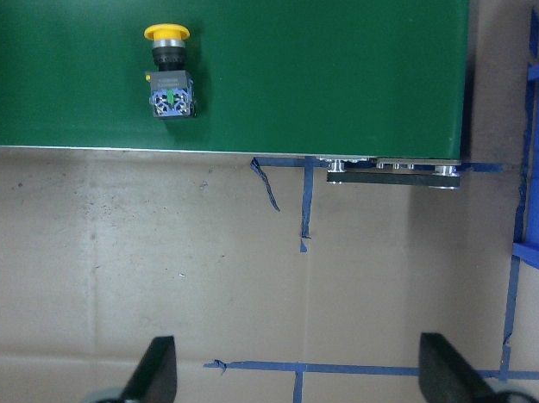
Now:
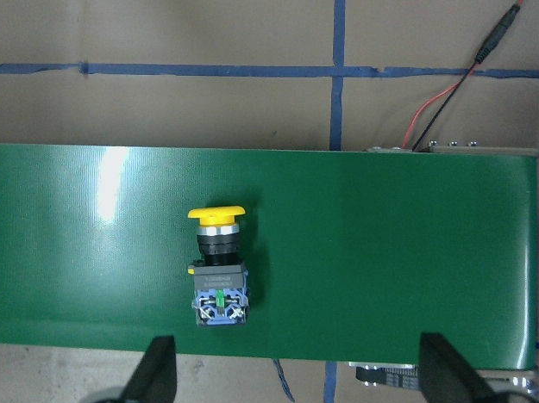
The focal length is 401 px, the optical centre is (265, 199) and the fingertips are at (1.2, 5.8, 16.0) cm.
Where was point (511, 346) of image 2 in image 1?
[442, 139]
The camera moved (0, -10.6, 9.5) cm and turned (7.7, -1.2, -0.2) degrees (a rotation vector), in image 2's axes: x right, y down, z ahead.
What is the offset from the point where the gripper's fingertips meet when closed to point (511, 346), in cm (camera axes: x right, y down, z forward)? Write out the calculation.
In image 1: (442, 139)
Lens distortion: small
Without the rotation = (442, 139) rotated by (-7.7, 1.2, 0.2) degrees = (450, 194)
Disparity in y = 194 - 346 = -152 px
Pixels from centre = 194 - 199 = -5 px
Depth = (focal length * move down - pixels from centre * move ahead) / disparity = (401 * (-10.6) - (-5) * 9.5) / (-152) = (-4250.6 - (-47.5)) / (-152) = -4203.1 / (-152) = 27.7 cm
Right of the camera = (x - centre x) * depth / focal length = (511 - 265) * 27.7 / 401 = 17.0 cm
Down from the camera = (y - centre y) * depth / focal length = (346 - 199) * 27.7 / 401 = 10.2 cm
From the fingertips = (right, down, depth) - fingertips = (17.0, 10.2, 27.7) - (1.2, 5.8, 16.0) = (15.8, 4.4, 11.7) cm
Between the fingers? no
